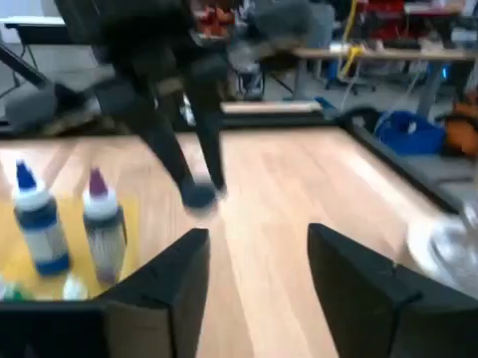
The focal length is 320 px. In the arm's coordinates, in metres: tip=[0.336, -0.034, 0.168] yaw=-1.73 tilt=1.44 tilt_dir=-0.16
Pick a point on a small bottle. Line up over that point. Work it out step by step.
Small bottle: at (35, 203)
Spot straight below the gripper: below the picture
Error right in the picture ≈ -0.179 m
Error up in the picture ≈ 0.146 m
Picture right, in the arm's axes = (cos(yaw), sin(yaw)) = (cos(-1.73), sin(-1.73)) = (-0.159, -0.987)
Picture up, in the arm's axes = (-sin(yaw), cos(yaw)) = (0.987, -0.159)
Move = error right * picture right + error up * picture up = -0.179 * (-0.159, -0.987) + 0.146 * (0.987, -0.159) = (0.173, 0.153) m
New position = tip + move = (0.336, -0.034) + (0.173, 0.153) = (0.509, 0.119) m
Length of the move = sqrt(0.173^2 + 0.153^2) = 0.231 m
Lined up before moving (within 0.02 m)? 0.231 >= 0.02, so no
